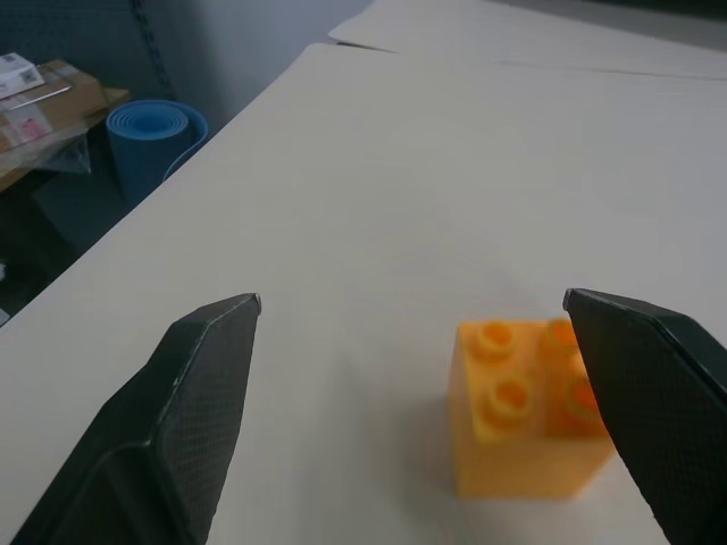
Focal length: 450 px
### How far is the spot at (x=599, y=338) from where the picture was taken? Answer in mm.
Roughly 88 mm

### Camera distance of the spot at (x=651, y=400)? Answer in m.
Roughly 0.072 m

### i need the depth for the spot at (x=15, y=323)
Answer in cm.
Roughly 16.9 cm

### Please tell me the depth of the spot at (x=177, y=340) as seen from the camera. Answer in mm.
Roughly 72 mm

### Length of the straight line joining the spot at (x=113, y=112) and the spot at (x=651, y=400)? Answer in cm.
Roughly 94.3 cm

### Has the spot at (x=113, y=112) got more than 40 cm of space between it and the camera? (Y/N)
Y

